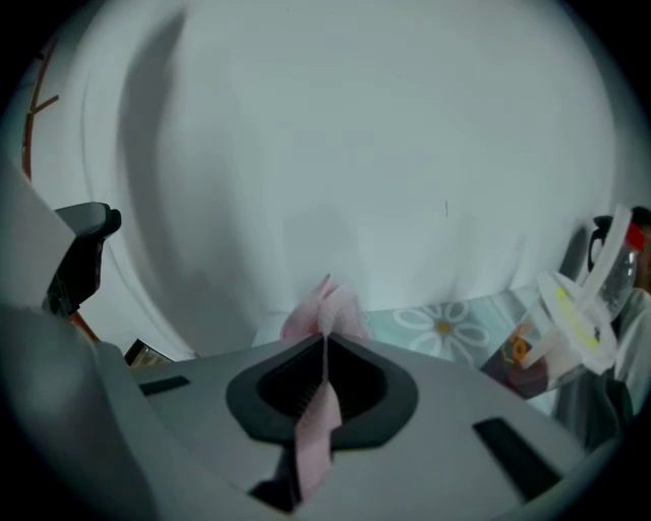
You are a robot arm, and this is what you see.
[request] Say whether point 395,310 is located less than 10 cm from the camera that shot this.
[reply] no
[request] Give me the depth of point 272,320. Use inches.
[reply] 9.6 in
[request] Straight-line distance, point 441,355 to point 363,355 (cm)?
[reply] 20.3 cm
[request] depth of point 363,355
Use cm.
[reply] 6.9 cm
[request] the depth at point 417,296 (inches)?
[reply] 8.9 in
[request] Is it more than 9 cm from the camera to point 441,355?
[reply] yes
